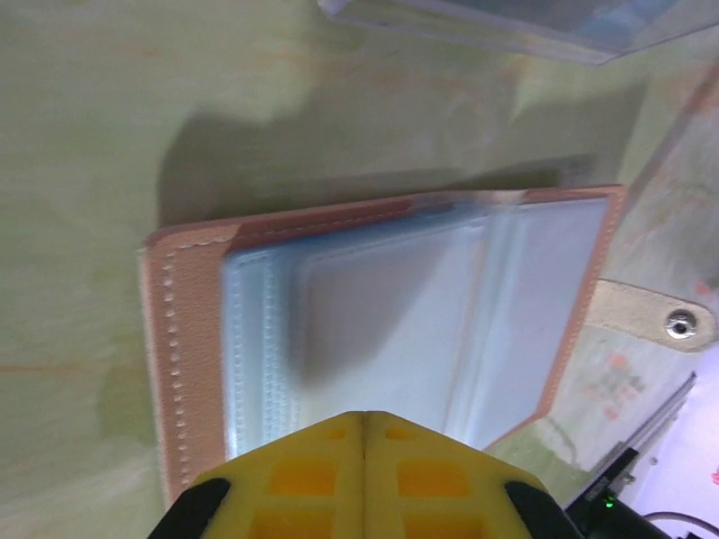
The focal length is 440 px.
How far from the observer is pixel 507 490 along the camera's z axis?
6.1cm

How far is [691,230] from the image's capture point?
29.0 centimetres

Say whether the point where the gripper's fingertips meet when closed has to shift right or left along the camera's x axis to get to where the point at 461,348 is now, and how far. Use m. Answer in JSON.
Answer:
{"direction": "right", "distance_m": 0.029}

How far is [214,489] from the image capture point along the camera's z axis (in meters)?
0.062

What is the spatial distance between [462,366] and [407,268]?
0.049m

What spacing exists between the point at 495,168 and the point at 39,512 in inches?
5.04

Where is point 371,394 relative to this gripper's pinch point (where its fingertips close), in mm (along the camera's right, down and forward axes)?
(2, 2, 16)

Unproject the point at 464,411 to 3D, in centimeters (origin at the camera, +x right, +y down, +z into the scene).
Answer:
(3.6, 4.8, 14.9)

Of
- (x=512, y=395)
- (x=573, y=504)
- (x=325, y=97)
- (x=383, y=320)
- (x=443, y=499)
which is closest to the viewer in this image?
(x=443, y=499)

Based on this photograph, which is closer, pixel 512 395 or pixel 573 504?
pixel 512 395

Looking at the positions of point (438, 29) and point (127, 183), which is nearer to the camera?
point (127, 183)

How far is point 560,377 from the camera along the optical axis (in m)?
0.187

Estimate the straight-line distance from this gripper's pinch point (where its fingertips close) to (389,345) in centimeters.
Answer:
1.8

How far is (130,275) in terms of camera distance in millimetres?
72

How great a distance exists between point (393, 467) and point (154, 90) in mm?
67

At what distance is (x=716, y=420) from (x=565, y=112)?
686 millimetres

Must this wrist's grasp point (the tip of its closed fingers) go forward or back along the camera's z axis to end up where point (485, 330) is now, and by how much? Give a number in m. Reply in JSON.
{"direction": "forward", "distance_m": 0.041}

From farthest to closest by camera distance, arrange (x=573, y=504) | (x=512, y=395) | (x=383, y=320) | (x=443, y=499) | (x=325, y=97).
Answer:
(x=573, y=504) > (x=512, y=395) > (x=383, y=320) > (x=325, y=97) > (x=443, y=499)

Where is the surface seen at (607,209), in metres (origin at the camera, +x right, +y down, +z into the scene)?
(0.087, -0.021, 0.154)

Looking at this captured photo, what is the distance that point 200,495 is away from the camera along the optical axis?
61 mm

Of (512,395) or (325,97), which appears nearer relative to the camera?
(325,97)

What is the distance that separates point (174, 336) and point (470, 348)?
89mm

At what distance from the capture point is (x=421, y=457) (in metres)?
0.071

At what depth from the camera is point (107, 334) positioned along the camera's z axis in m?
0.073

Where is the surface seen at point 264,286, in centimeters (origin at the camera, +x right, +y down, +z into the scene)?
(-1.8, 0.3, 8.3)

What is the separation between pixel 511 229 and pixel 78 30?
0.348 feet

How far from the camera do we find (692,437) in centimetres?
62.9
